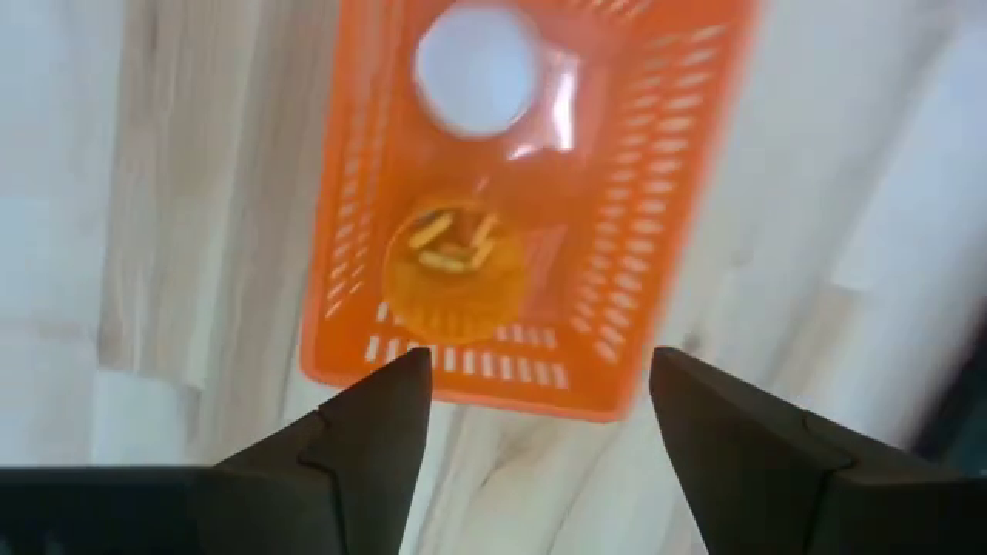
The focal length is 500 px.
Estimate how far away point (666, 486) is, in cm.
26.0
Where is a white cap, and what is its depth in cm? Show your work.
Location: (477, 70)
Opposite edges: (414, 70), (537, 70)
Apparent span = 537 - 414 = 123 px
True span: about 4.6 cm
Depth = focal length * true span / apparent span = 500 * 4.6 / 123 = 18.7 cm
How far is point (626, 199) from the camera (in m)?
0.19
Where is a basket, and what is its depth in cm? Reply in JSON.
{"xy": [560, 290], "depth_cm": 21.7}
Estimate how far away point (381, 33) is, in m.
0.15
